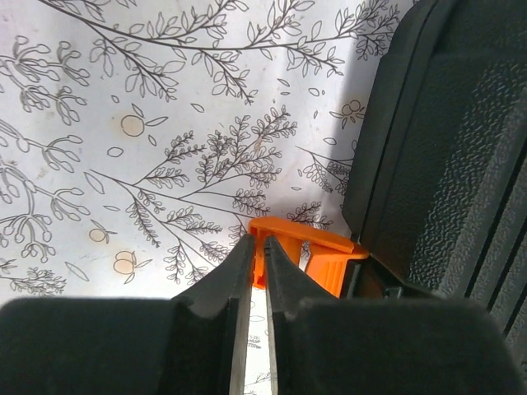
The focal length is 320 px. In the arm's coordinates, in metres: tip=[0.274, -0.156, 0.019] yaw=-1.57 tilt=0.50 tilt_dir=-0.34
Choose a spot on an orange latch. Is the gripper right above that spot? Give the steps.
Orange latch: pixel (332, 250)
Where the gripper would land: (257, 241)
Offset right in the image: about 0.029 m
Offset up in the image: about 0.004 m
Image right, in the arm's axes = (cos(yaw), sin(yaw)) = (cos(-1.57), sin(-1.57)) = (0.001, -1.000)
Image up, in the arm's axes = (-sin(yaw), cos(yaw)) = (1.000, 0.001)
Move = offset right * image right + offset up * image up = 0.029 * (0.001, -1.000) + 0.004 * (1.000, 0.001) = (0.004, -0.029) m
Goal = tip + move = (0.274, -0.156) + (0.004, -0.029) = (0.278, -0.185) m
Distance to move = sqrt(0.004^2 + (-0.029)^2) = 0.029 m
Lined up (within 0.02 m)? 0.029 >= 0.02, so no
